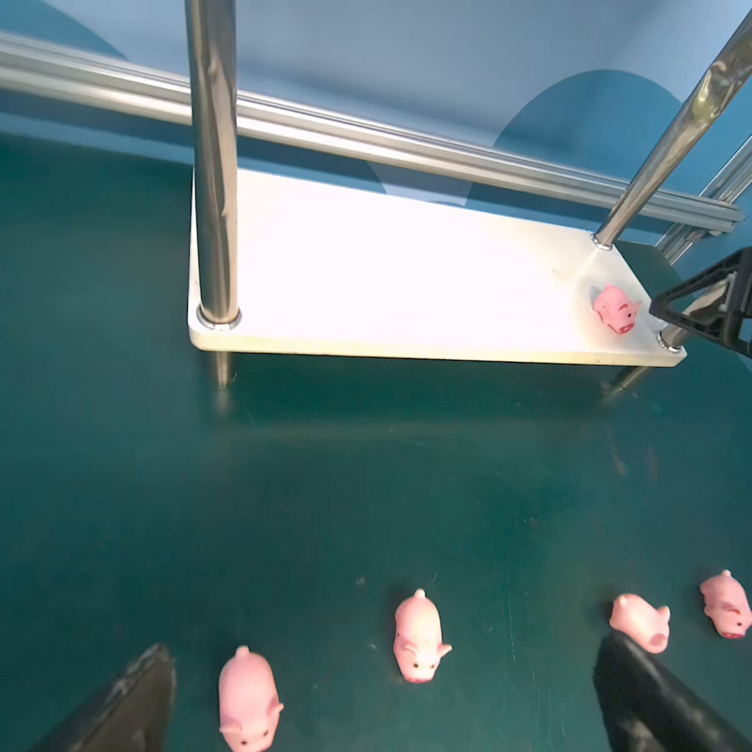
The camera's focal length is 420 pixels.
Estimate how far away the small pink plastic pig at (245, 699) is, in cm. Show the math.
True span ≈ 3.1 cm
Edges: (219, 700), (278, 698)
Span in pixels = √((278 − 219)² + (700 − 698)²) = 59 px
Distance from the camera = focal length × true span ÷ span in pixels = 420 × 3.1 ÷ 59 = 22.1 cm
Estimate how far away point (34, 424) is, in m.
0.285
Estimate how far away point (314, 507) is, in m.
0.313
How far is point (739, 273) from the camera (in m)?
0.297
